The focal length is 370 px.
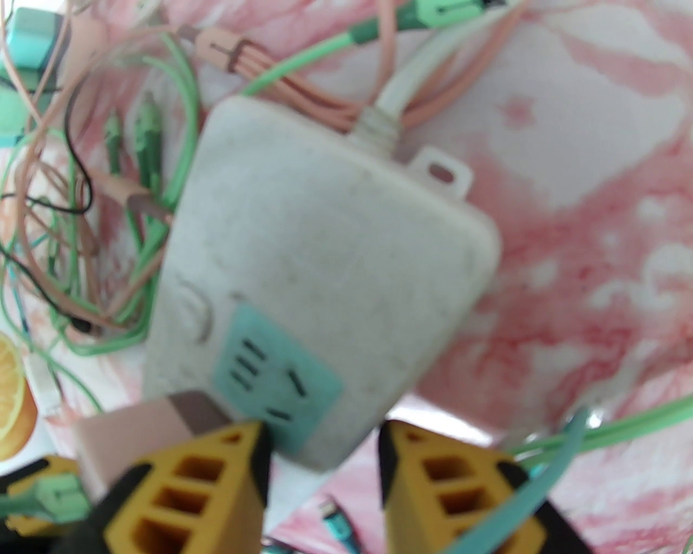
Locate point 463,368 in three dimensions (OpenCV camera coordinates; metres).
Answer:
(0.039, 0.030, 0.094)

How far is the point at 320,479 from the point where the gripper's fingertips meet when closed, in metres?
0.012

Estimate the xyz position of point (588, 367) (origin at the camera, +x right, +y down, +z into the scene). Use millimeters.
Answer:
(73, 29, 75)

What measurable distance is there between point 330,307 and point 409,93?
0.051m

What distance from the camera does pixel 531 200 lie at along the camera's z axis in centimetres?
7.9

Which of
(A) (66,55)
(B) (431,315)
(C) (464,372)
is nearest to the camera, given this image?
(B) (431,315)

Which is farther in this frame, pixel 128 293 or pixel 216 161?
pixel 128 293

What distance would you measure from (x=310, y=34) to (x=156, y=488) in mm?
129

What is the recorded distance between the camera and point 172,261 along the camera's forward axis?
9.8cm

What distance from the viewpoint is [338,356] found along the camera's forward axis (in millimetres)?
76

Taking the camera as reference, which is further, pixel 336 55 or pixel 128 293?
pixel 128 293

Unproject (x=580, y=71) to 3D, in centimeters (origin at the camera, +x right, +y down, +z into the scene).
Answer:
(6.7, -5.0, 6.4)

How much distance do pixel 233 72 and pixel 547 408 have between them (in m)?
0.150

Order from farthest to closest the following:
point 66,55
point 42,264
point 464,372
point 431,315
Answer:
point 42,264, point 66,55, point 464,372, point 431,315

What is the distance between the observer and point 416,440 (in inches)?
2.98

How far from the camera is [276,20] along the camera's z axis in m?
0.104

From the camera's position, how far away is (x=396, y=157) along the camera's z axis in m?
0.094

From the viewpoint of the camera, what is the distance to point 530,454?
0.268 ft

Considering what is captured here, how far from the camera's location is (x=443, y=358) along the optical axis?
3.80 inches

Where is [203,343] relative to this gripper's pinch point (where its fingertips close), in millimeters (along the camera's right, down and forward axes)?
(-37, -26, 8)

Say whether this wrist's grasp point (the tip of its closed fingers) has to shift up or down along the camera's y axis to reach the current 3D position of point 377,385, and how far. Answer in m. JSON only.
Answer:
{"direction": "up", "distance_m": 0.023}

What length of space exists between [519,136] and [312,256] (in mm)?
60

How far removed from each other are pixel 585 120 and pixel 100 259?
0.233 metres

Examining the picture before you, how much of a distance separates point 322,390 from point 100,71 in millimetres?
219

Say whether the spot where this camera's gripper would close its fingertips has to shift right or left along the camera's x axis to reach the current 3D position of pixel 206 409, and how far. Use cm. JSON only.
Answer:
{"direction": "left", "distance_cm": 3.8}

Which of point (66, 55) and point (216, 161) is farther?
point (66, 55)

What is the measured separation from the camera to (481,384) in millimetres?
92
